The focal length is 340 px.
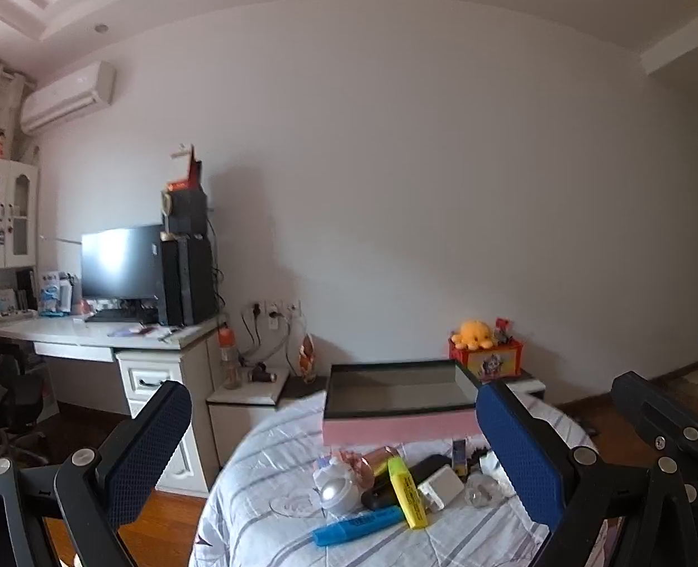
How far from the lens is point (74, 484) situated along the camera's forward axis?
1.96 inches

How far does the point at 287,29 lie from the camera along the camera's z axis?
154.5 cm

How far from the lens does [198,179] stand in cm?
141.0

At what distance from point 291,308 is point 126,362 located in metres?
0.812

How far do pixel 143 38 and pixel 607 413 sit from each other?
3.797 meters

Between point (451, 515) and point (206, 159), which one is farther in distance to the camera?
point (206, 159)

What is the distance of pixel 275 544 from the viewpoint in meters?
0.279

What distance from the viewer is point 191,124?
157.4 cm

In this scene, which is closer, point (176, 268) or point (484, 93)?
point (176, 268)

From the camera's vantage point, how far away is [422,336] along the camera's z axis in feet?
5.446

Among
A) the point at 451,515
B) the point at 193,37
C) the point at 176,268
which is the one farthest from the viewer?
the point at 193,37

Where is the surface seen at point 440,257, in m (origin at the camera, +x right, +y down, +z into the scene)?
(0.448, -0.127, 1.639)

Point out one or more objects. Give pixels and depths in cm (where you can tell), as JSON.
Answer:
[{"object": "blue marker", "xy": [359, 524], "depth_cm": 29.6}, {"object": "white round toy", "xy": [337, 491], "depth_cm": 34.8}, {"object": "yellow highlighter", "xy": [408, 494], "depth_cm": 33.4}, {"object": "shallow pink box", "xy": [395, 407]}, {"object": "white charger block", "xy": [441, 488], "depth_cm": 33.8}, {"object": "white desk", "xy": [105, 334], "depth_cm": 114.7}]

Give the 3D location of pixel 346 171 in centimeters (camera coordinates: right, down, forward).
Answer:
(-1.0, -54.2, 160.5)

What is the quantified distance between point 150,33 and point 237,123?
1066mm

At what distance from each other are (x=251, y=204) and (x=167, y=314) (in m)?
0.670

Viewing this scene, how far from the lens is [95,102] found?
1.470 metres

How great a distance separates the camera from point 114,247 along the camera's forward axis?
144.0 centimetres
